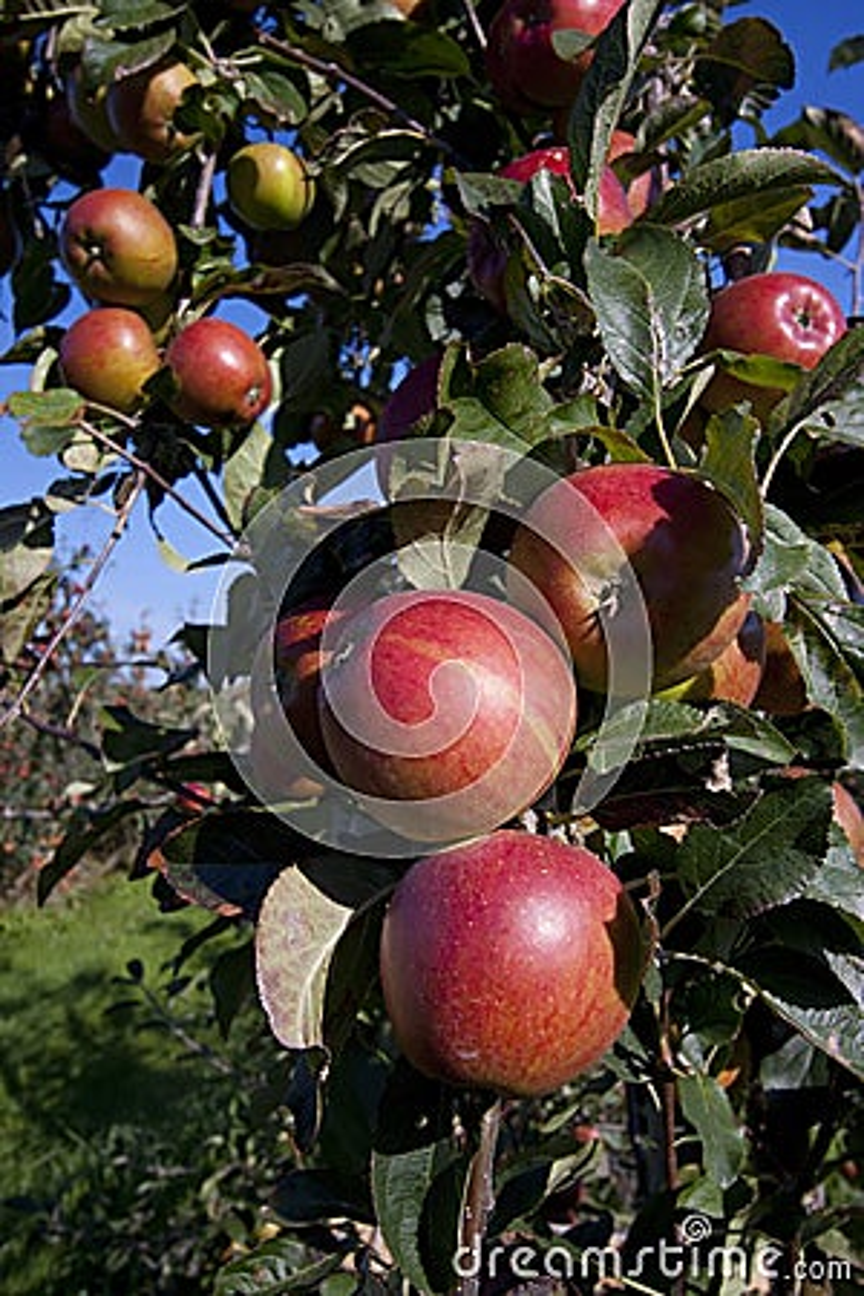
> what is distance of point (853, 943) to the camera
Answer in mm. Roughly is fine. Write numbers in words.
Five hundred forty-six millimetres
> Depth to the twig at (355, 84), please. Answer in mm. Roughly is fine. Write numbers in words.
Eight hundred twenty millimetres
> Give me the range from the camera to the ripe red apple at (511, 963). Answer in mm. Roughly is fine. Write numbers in words.
Four hundred ninety-nine millimetres
